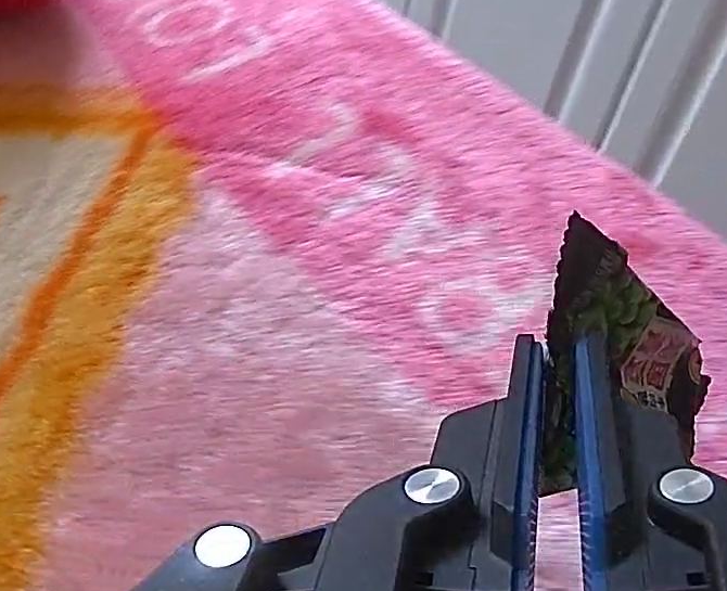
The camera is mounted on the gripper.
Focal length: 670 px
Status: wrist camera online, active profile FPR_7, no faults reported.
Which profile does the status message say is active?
FPR_7
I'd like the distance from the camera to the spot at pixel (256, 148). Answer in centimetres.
Somewhere near 24.5 centimetres.
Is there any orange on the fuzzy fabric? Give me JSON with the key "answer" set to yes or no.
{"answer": "yes"}
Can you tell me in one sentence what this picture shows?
A black gripper holds a dark printed packet above a fuzzy pink fabric with orange and cream areas, next to a pale ridged surface.
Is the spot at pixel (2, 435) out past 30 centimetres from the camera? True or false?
False
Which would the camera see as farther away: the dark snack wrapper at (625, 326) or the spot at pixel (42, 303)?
It would be the spot at pixel (42, 303).
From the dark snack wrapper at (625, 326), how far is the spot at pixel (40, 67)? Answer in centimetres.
approx 26.1 centimetres
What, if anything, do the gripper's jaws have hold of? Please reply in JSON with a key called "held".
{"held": "a dark, crinkled packet with green and reddish printing"}
